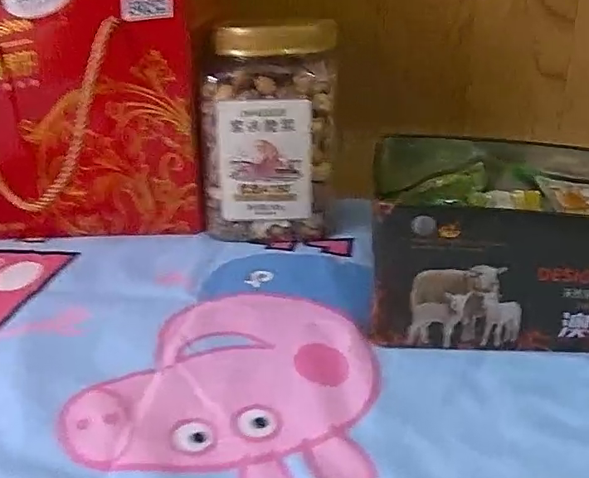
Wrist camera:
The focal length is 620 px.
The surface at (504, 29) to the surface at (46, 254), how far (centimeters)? Estimated: 41.0 cm.
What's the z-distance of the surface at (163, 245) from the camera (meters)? Close to 0.449 m.
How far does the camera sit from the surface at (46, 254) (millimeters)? Depth: 450 mm.
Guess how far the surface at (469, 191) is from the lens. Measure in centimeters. I'd estimate 40.4 cm.
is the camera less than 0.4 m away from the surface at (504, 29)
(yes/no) no
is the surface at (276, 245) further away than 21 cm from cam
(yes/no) yes
